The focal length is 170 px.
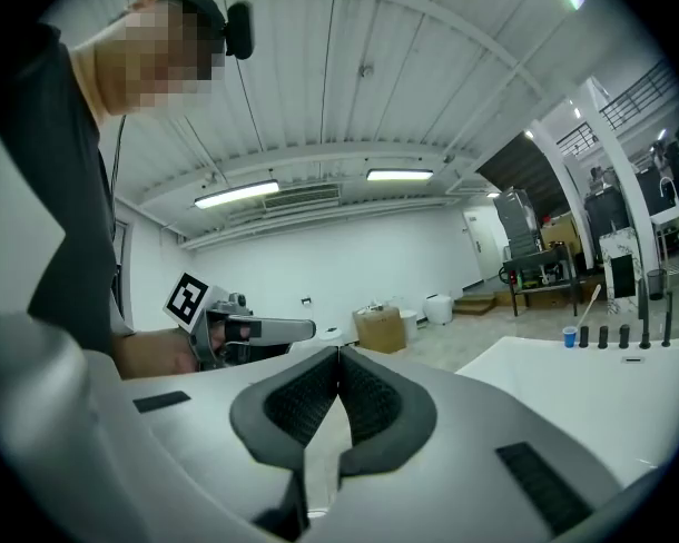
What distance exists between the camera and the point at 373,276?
3.44m

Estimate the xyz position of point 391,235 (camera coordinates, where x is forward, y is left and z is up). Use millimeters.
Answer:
(3626, -1159, 807)

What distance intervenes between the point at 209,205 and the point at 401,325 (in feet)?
10.98

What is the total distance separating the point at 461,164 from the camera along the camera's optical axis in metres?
2.60

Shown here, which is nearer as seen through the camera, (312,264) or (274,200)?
(274,200)

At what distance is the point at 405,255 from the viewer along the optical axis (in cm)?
359.3

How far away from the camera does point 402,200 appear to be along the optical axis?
326.8 centimetres

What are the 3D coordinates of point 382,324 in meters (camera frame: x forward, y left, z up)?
(2.441, -0.643, -0.798)

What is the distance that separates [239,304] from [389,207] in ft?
11.80

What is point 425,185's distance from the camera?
333.0 cm

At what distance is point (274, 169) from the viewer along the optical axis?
2.08 metres

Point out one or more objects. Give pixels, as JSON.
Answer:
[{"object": "tub", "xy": [571, 387]}]

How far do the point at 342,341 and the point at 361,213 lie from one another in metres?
2.58

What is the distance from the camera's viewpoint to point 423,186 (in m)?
3.38

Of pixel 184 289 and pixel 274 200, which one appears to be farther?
pixel 274 200

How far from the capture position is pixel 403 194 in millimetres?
3634

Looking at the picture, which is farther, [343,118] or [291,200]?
[291,200]

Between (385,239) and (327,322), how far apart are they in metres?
2.13
